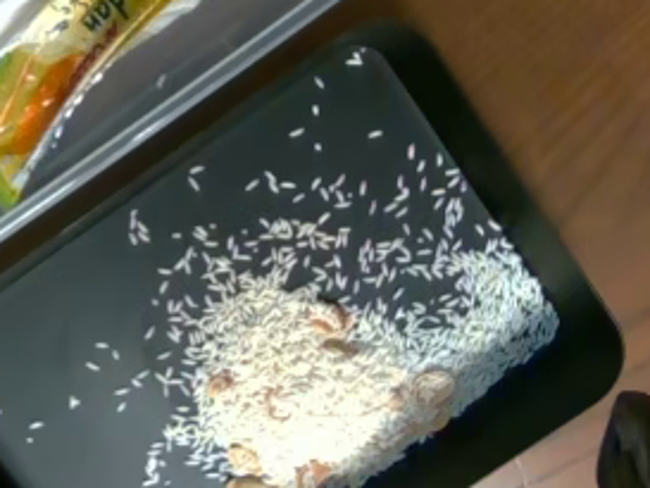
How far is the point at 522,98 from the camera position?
0.35m

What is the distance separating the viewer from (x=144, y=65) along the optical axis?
320mm

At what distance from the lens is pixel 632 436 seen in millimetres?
98

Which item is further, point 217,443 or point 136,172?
point 217,443

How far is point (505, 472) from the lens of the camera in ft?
1.28

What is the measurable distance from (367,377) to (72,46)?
0.647ft

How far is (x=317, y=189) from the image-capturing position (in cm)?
34.6

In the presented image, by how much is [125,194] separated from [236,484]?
0.479 ft

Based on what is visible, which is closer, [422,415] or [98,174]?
[98,174]

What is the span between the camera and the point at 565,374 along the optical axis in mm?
377

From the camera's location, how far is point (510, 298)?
14.63 inches

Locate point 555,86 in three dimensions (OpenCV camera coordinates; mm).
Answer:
(100, -70, 355)

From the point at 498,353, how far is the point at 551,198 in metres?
0.07

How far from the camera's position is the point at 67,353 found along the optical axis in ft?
1.13

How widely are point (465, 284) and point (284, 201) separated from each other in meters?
0.09

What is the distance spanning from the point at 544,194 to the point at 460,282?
0.05 metres

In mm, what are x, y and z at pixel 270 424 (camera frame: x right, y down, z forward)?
(-27, 83, 365)

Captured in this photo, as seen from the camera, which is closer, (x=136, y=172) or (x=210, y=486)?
(x=136, y=172)

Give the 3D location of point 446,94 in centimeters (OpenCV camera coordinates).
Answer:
(5.2, -6.6, 34.6)

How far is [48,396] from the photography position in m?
0.35

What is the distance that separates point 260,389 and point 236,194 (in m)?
0.09
